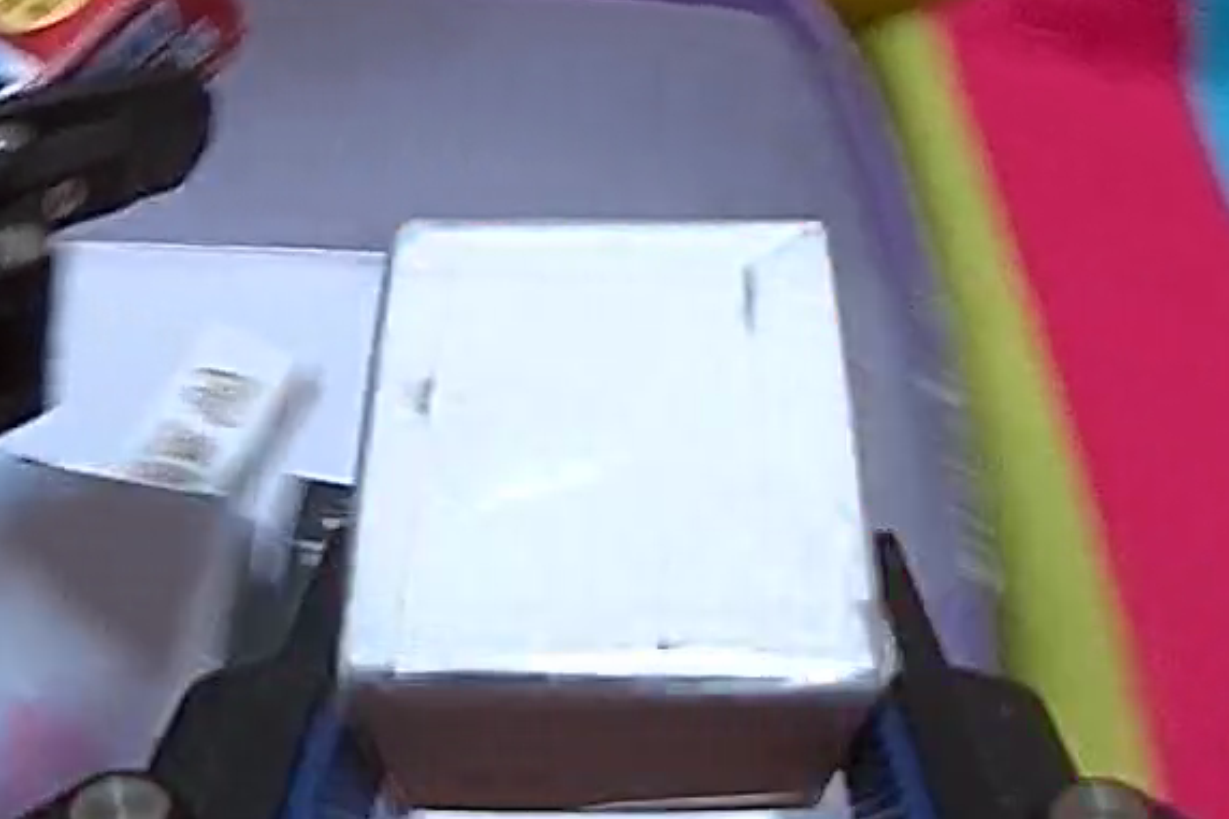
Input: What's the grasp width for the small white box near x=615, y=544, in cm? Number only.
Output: 4.1
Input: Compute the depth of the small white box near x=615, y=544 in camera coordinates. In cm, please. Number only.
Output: 10.1
